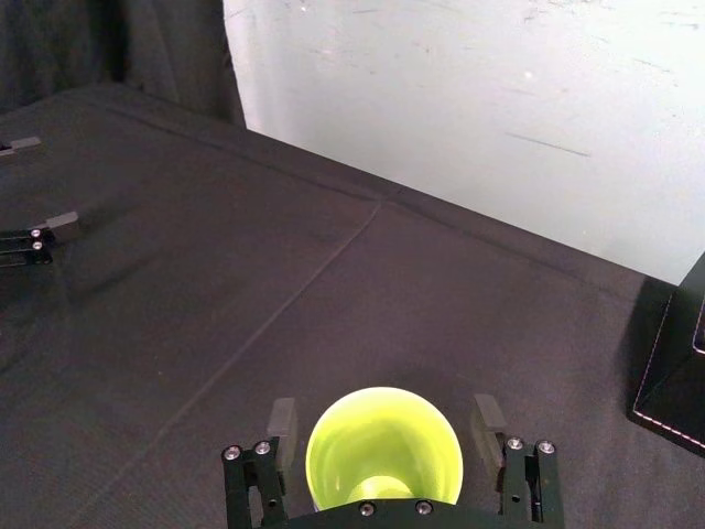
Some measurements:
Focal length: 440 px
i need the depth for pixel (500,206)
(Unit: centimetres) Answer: About 74.3 cm.
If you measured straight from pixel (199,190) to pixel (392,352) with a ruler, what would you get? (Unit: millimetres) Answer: About 303 mm.
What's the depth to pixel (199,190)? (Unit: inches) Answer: About 19.4 in.
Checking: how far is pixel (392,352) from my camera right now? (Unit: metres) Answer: About 0.336 m.
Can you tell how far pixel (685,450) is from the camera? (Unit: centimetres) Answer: About 27.7 cm.
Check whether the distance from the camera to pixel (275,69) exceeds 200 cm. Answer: No.
